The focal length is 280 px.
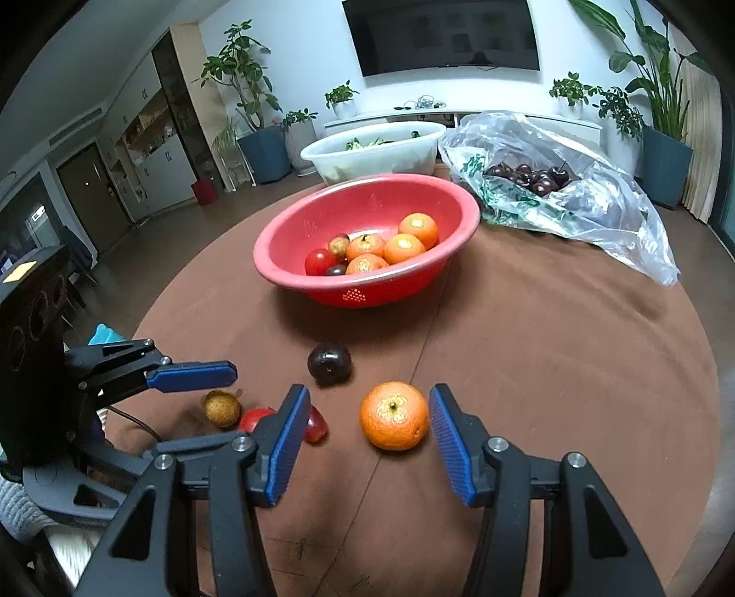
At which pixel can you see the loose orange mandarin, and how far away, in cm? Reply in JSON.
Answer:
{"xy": [393, 415], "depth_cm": 13.4}

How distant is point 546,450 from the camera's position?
12.4cm

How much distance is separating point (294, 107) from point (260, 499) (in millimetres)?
2685

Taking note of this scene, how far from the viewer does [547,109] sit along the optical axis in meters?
1.281

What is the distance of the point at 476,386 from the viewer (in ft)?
0.540

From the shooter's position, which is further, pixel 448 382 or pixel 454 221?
pixel 454 221

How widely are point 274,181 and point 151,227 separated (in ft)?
7.594

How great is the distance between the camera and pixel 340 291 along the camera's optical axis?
0.192m

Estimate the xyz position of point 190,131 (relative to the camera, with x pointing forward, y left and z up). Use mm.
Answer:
(2158, 1996, 2103)

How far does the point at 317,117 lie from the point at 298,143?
0.970ft

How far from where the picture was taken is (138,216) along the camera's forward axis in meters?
3.581

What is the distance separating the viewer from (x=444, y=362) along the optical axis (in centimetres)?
18.3

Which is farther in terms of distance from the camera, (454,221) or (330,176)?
(330,176)

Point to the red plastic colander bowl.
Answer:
(284, 270)

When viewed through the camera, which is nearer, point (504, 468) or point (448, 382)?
point (504, 468)

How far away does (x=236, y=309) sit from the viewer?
0.902ft

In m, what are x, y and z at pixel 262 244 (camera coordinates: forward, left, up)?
(0.234, 0.095, 0.067)

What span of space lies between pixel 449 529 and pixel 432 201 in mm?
275

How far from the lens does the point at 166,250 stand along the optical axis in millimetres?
2049
